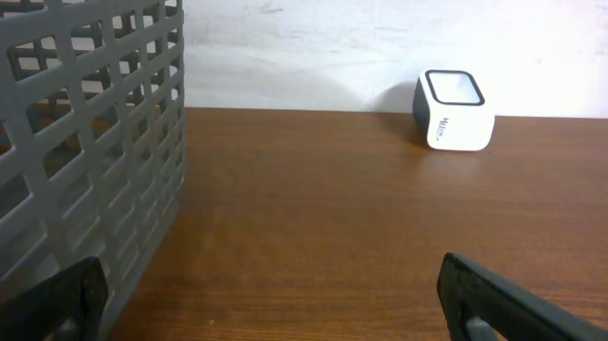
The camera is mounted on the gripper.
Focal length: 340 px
Tell me whether the grey basket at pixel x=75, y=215 is left or right of the end effector.
left
What distance separates the grey basket from the camera? A rough figure will do. Don't use digits.
eighteen centimetres
